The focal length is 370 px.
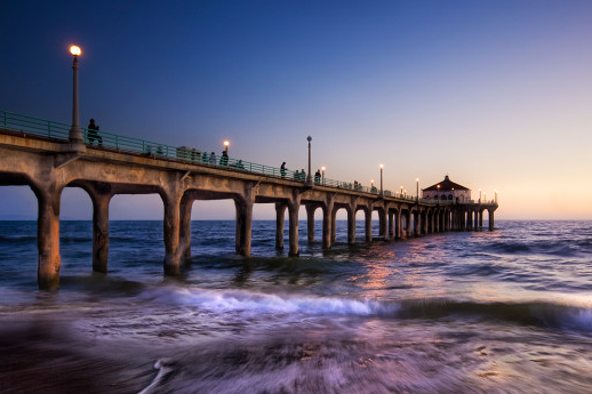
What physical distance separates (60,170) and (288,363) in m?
12.7

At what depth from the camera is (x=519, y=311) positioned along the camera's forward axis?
523 inches

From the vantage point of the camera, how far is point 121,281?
778 inches

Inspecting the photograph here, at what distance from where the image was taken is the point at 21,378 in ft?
21.6

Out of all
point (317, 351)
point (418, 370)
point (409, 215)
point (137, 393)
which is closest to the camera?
point (137, 393)

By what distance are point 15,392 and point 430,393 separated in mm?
6867

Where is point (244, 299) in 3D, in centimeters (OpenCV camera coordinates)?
(-223, 445, 1575)

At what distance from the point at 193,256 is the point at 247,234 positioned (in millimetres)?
11471

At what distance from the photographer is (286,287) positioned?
19.0m

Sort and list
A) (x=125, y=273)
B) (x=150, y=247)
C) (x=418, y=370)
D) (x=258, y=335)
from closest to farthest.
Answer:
1. (x=418, y=370)
2. (x=258, y=335)
3. (x=125, y=273)
4. (x=150, y=247)

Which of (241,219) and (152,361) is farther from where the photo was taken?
(241,219)

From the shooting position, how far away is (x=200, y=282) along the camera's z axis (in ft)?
67.0

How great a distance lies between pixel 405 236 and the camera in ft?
220

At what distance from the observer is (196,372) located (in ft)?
23.4

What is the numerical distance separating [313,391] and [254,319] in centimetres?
643

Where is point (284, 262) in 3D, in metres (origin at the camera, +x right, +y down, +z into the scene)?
(-0.92, 5.13, 28.61)

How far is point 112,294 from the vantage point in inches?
674

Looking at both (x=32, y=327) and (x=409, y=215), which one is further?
(x=409, y=215)

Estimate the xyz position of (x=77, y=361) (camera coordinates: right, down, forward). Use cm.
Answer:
(-447, 338, 756)

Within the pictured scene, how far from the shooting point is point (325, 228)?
132 feet

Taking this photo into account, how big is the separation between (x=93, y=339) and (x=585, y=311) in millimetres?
15943

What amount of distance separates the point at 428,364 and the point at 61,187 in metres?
15.0
